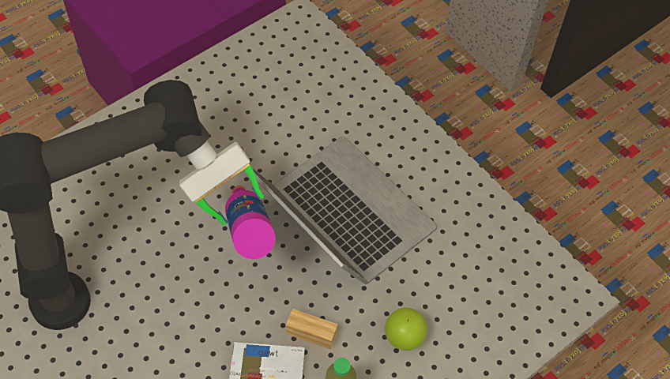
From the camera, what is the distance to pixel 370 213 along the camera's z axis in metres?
2.079

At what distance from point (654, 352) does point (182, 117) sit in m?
1.765

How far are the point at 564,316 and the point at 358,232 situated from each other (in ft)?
1.509

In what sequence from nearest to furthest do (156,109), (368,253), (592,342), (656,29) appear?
(156,109) < (368,253) < (592,342) < (656,29)

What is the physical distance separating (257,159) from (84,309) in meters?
0.506

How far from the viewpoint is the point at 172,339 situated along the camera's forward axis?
1.928 m

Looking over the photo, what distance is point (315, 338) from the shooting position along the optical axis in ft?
6.252

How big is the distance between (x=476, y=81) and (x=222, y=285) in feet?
5.418

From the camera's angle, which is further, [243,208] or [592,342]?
[592,342]

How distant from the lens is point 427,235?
6.762ft

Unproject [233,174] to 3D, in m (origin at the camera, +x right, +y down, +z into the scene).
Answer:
(-0.191, -0.029, 1.816)

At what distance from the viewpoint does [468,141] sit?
322.7 centimetres

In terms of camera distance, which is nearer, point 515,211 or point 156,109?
point 156,109

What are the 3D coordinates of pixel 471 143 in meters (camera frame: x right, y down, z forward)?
(0.456, -0.155, 3.224)

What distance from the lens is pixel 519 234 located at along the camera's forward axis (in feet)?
6.809

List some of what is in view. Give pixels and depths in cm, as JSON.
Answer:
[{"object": "bottle", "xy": [249, 224], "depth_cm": 170.4}, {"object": "laptop", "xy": [351, 210], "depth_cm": 208.1}]

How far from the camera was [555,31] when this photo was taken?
3491 mm

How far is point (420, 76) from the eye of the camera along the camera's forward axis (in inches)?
132.48
